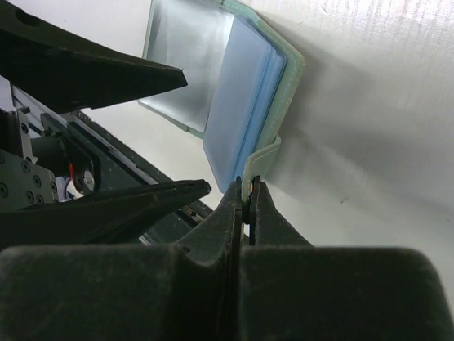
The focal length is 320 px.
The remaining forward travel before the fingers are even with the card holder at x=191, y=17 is 12.4 cm.
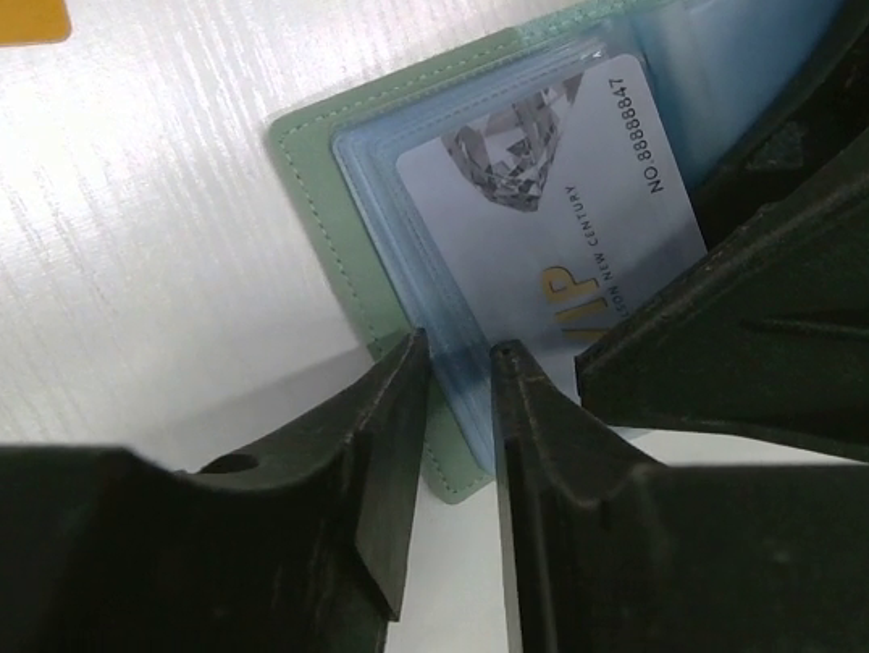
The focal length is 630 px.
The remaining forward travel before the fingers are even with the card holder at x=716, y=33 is 6.2 cm.
